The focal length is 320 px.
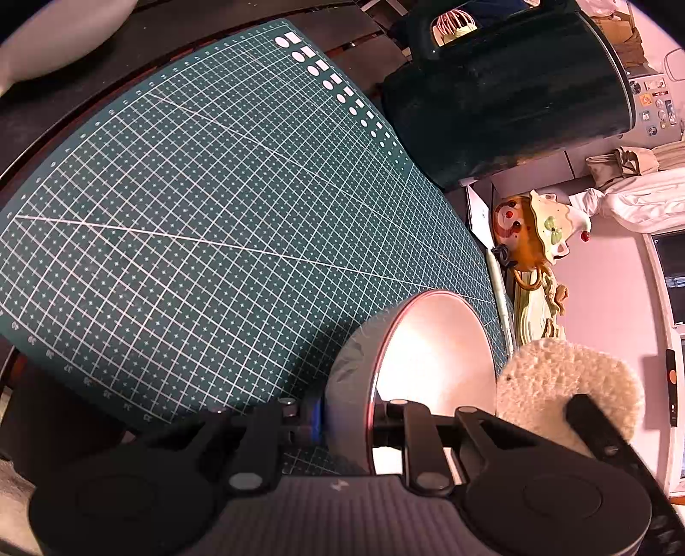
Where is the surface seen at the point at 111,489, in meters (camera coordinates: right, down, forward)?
(-0.048, 0.037, 0.044)

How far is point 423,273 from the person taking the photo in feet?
0.719

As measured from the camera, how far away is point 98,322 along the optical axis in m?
0.087

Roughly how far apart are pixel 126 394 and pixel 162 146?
0.099 m

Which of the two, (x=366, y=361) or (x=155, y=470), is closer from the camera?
(x=155, y=470)

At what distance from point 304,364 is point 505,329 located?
259 mm

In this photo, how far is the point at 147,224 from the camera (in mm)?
102

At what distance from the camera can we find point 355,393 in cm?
10.6

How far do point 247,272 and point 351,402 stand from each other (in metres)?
0.069

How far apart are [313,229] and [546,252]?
0.950 feet

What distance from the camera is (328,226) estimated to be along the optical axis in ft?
0.536

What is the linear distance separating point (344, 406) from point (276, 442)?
3.7cm

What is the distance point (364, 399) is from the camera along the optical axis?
101 millimetres

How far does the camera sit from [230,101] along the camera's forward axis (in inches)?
5.02

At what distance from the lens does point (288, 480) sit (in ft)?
0.192

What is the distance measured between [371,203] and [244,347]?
0.117 meters

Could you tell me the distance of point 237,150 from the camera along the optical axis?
0.130 m

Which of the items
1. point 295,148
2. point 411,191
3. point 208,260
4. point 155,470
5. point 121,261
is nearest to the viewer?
point 155,470

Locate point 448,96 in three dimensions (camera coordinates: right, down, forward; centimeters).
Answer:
(8.0, -16.1, 19.6)

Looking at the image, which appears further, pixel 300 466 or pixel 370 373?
pixel 300 466

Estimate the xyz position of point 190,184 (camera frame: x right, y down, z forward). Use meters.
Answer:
(-0.064, -0.051, 0.114)

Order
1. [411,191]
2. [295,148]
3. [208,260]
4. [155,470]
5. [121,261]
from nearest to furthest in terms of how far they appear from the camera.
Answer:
[155,470] → [121,261] → [208,260] → [295,148] → [411,191]

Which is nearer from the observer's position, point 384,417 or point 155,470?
point 155,470
